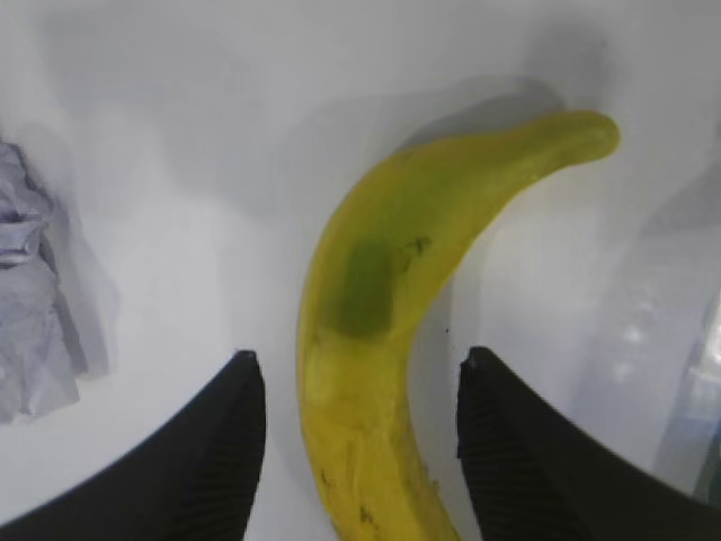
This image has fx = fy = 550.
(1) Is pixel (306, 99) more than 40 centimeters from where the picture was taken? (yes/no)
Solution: No.
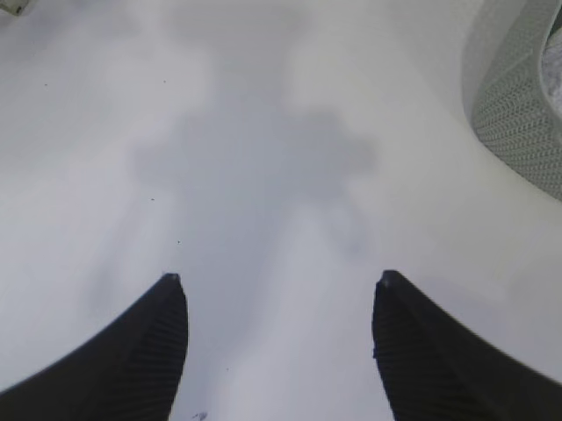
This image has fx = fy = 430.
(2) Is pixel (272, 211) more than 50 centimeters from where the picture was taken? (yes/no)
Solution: No.
